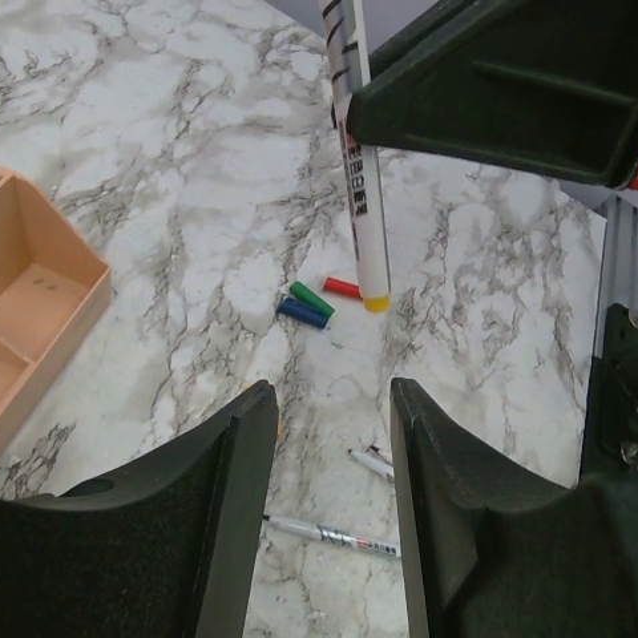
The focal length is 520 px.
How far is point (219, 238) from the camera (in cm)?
44.4
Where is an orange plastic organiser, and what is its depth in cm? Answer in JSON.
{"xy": [16, 282], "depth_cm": 35.7}
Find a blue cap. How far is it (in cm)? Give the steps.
Pixel: (294, 309)
Endpoints: (280, 303), (327, 321)
Apparent span = sqrt((327 - 280)^2 + (321 - 303)^2) = 50 px
Real span: about 4.1 cm
Distance = focal length * real span / apparent span = 520 * 4.1 / 50 = 42.6 cm
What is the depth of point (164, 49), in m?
0.536
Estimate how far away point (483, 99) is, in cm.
14.3
